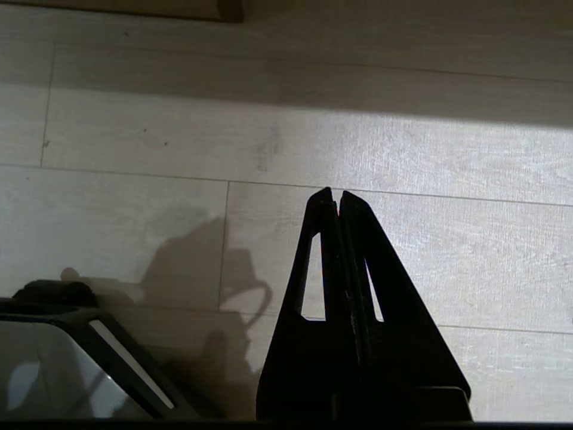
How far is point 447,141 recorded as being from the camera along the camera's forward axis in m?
0.590

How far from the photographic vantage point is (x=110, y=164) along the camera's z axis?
60.8 cm

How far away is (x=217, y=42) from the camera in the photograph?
61.3 cm

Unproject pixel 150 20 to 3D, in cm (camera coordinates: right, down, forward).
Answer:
(-21.4, -30.8, 62.0)

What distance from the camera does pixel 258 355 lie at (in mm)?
583

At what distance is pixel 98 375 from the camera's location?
34.1 cm

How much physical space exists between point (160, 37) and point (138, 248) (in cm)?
33.3

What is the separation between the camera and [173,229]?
59.9 centimetres

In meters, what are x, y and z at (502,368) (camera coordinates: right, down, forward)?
(0.330, 0.235, 0.567)

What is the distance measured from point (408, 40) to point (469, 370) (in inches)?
20.52

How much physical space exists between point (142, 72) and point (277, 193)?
0.284m

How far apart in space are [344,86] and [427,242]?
0.275 metres

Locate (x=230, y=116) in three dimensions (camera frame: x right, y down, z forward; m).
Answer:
(-0.086, -0.153, 0.606)

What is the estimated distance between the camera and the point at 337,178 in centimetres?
59.4

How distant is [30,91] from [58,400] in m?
0.493

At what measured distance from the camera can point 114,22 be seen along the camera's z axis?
2.039ft

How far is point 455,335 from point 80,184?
2.030 ft

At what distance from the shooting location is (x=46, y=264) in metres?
0.603
